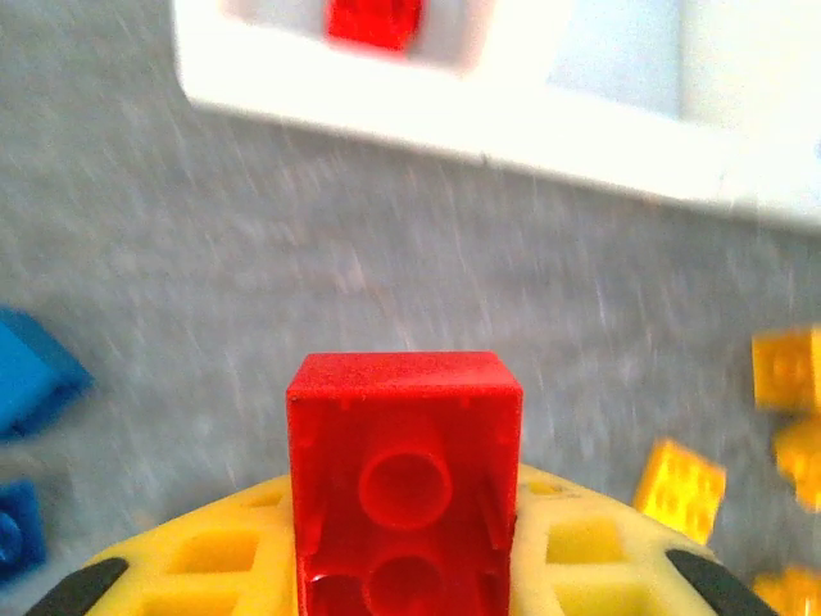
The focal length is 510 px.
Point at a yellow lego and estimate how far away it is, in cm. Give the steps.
Pixel: (680, 493)
Endpoints: (646, 470), (717, 509)
Span in pixels = sqrt((717 - 646)**2 + (509 - 470)**2) = 81 px
Real span ~ 3.4 cm
Depth = focal length * real span / span in pixels = 510 * 3.4 / 81 = 21.4 cm
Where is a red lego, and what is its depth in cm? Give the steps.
Pixel: (403, 439)
Endpoints: (293, 483), (516, 483)
Span in pixels = 516 - 293 = 223 px
Real span ~ 3.0 cm
Depth = focal length * real span / span in pixels = 510 * 3.0 / 223 = 6.9 cm
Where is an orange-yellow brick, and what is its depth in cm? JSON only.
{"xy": [793, 593], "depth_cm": 21.2}
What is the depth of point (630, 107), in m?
0.257
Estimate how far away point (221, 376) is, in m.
0.201
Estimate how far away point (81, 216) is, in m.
0.202
